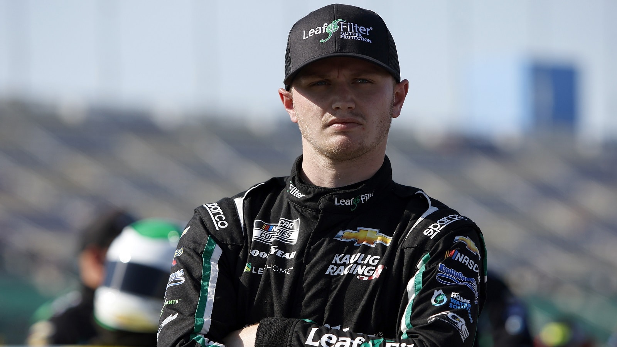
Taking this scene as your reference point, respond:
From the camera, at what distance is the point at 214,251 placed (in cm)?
433

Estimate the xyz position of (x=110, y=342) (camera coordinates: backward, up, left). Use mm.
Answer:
(-7289, -884, 1031)

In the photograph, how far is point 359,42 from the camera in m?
4.25

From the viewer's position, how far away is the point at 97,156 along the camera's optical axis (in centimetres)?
4056

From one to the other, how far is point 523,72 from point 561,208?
22.4 metres

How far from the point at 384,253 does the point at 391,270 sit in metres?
0.07

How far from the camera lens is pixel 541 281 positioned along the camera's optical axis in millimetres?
38500

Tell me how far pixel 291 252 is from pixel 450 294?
53 cm

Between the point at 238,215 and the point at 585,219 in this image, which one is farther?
the point at 585,219

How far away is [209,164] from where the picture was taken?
43094 mm

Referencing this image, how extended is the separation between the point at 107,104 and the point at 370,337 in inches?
1717

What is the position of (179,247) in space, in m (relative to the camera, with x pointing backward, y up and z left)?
(-4.54, -0.24, 0.42)

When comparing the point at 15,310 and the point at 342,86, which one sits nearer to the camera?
the point at 342,86

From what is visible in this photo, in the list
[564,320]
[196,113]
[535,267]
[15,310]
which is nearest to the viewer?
[564,320]

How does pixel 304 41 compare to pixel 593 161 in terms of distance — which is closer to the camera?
pixel 304 41

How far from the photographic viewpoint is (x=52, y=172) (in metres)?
38.6

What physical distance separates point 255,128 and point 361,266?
44.5 m

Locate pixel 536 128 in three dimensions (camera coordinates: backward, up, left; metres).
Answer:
(-57.94, 1.86, -9.46)

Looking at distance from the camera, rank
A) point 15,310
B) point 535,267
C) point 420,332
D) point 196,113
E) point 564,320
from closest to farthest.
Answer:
point 420,332 < point 564,320 < point 15,310 < point 535,267 < point 196,113

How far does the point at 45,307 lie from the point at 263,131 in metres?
28.0

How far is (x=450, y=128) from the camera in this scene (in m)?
53.9

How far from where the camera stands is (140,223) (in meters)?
7.95

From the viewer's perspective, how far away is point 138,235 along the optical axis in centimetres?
759
